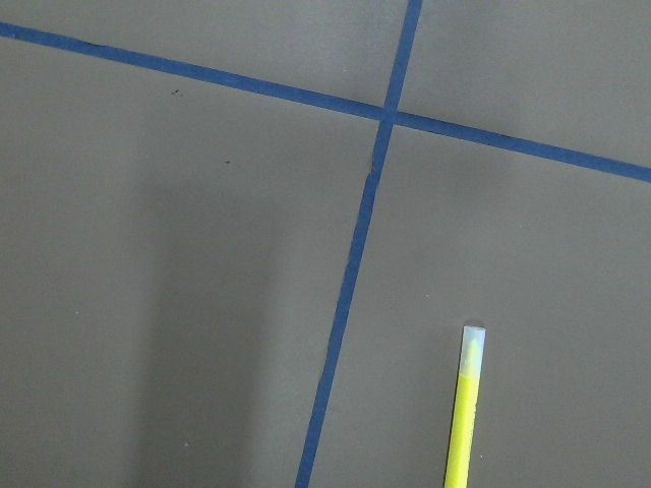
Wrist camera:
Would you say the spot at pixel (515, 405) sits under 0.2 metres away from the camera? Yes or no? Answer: no
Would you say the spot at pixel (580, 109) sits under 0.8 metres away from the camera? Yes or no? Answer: yes
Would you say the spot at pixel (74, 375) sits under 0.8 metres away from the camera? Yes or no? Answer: yes
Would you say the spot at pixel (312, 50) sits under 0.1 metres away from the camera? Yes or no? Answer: no
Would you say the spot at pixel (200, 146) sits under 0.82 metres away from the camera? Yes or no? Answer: yes
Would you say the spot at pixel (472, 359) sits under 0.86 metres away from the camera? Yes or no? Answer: yes
